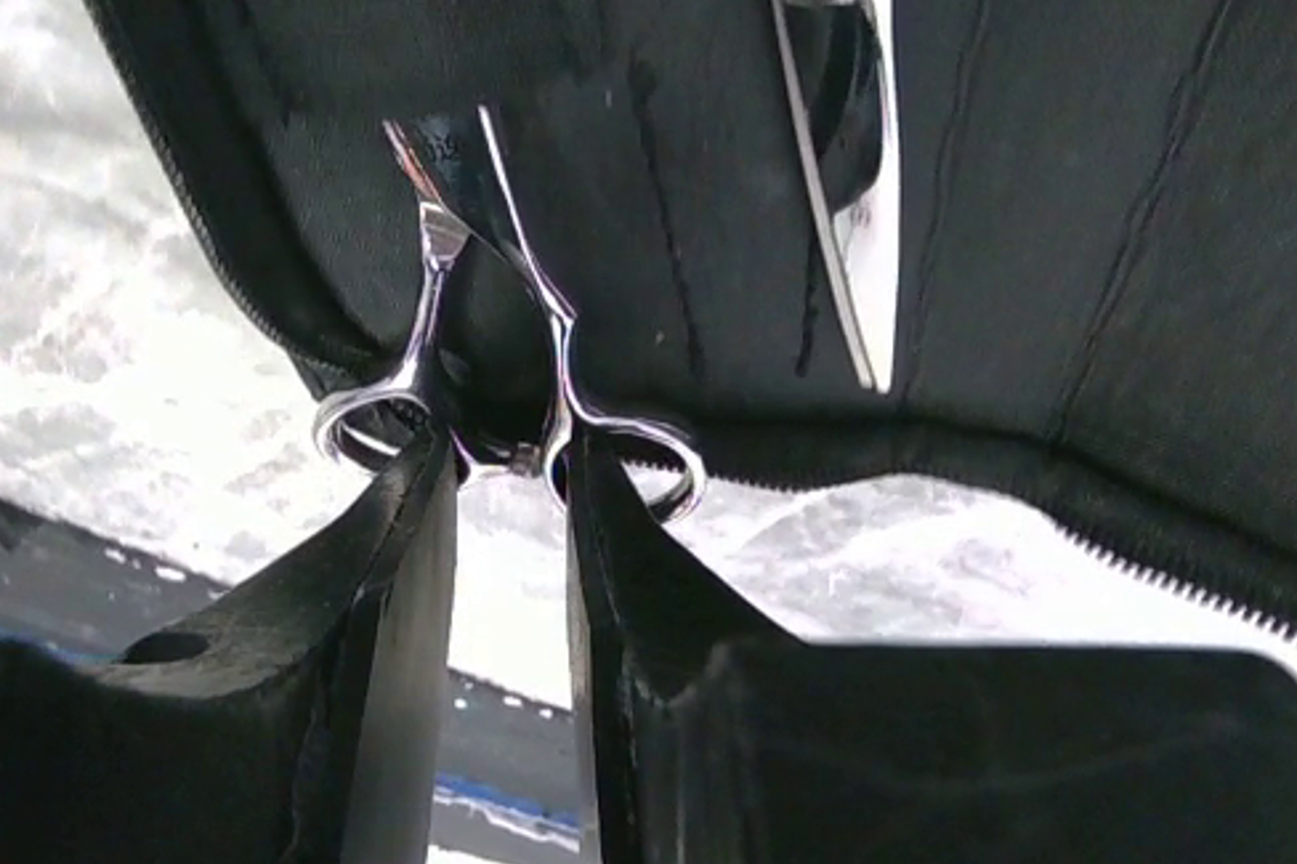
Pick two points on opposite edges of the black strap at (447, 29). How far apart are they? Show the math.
True size ≈ 4.4 cm
Edges: (231, 68), (608, 1)
Size in the image = sqrt((608 - 231)^2 + (68 - 1)^2) = 383 px
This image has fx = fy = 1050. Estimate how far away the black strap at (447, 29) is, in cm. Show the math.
Depth = focal length * true size / size in the image = 1050 * 4.4 / 383 = 12.1 cm
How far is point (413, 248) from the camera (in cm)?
13.9
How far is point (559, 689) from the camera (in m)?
0.252
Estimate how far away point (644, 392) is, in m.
0.155
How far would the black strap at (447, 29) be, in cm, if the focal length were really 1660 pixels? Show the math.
Depth = focal length * true size / size in the image = 1660 * 4.4 / 383 = 19.1 cm
